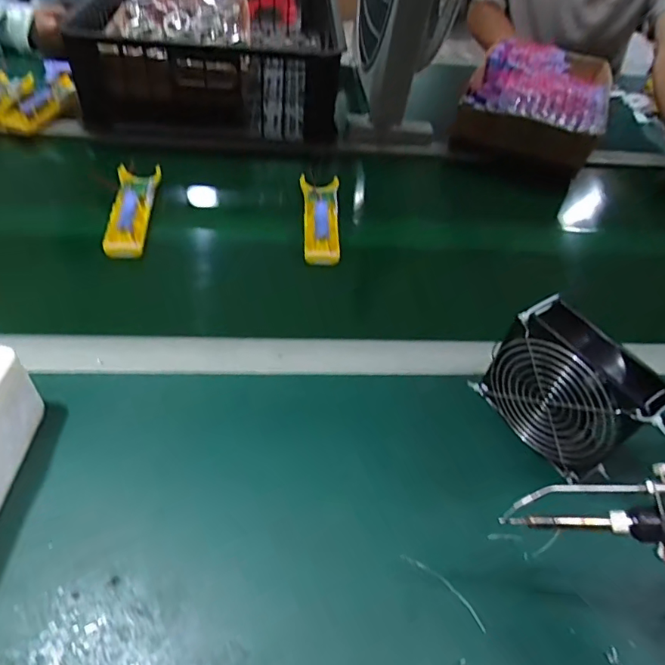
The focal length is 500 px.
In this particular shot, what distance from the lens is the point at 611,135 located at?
3.435ft

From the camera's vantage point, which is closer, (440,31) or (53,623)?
(53,623)

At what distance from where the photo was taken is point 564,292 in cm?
158.0

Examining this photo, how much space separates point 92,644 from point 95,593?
3.2cm

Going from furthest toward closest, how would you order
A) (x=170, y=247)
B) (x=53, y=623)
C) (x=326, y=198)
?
(x=170, y=247), (x=326, y=198), (x=53, y=623)

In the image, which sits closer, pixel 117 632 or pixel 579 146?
pixel 117 632

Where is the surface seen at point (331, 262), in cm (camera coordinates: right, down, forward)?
(-0.1, -8.6, 61.3)

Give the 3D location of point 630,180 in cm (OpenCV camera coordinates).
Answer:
(62.4, -31.9, 104.7)

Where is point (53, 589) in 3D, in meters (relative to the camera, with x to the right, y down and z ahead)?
(-0.196, 0.180, 0.351)

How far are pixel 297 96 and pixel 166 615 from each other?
678 mm

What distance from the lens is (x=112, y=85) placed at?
2.321ft

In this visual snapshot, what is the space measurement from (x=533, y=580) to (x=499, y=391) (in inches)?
6.29

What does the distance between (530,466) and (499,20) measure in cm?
110.5

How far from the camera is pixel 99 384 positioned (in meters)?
0.47

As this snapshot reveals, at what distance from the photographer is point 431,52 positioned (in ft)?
2.47

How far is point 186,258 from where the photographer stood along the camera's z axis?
2.895 ft

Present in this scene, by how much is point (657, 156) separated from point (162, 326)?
936mm

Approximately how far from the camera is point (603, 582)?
14.97 inches

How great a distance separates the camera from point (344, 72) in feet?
3.23

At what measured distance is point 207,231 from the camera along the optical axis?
87.2cm

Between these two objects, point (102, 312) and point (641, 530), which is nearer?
point (641, 530)

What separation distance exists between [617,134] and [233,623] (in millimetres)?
1126

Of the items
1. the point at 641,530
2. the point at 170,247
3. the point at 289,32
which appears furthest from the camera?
the point at 289,32
